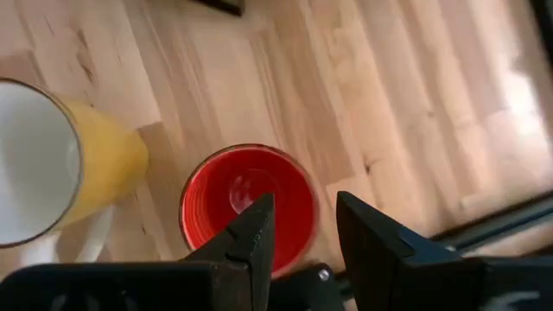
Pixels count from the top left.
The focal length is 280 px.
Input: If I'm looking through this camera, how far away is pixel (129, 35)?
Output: It's about 267 mm away.
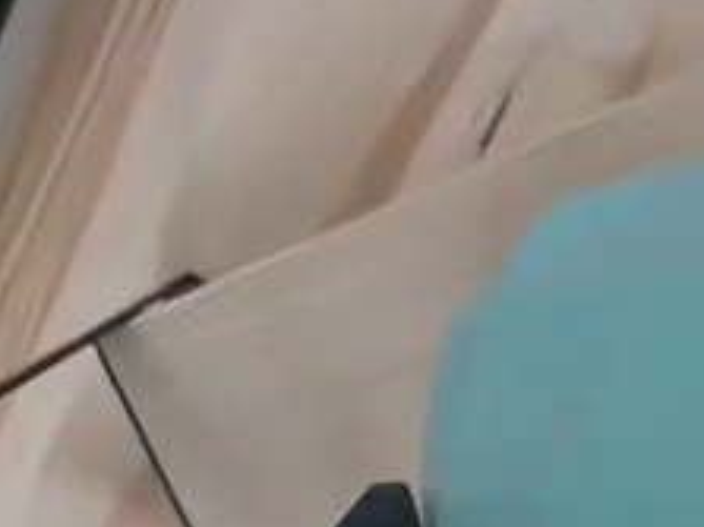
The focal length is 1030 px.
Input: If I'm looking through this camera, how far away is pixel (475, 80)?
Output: It's about 219 mm away.
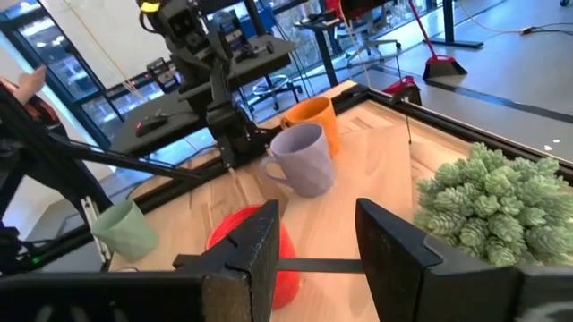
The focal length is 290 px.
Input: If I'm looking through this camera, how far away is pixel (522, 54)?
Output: It's about 2342 mm away.
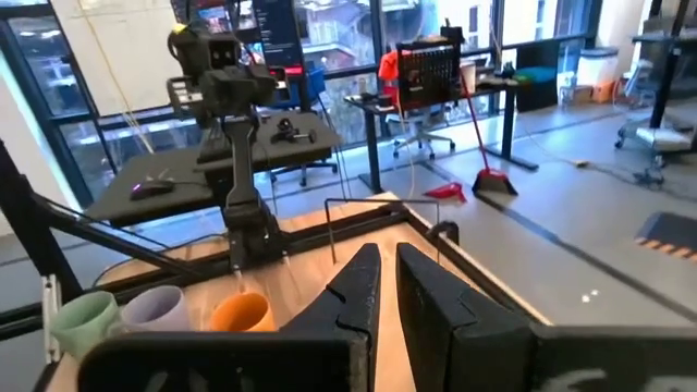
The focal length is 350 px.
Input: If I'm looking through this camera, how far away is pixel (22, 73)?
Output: It's about 2680 mm away.
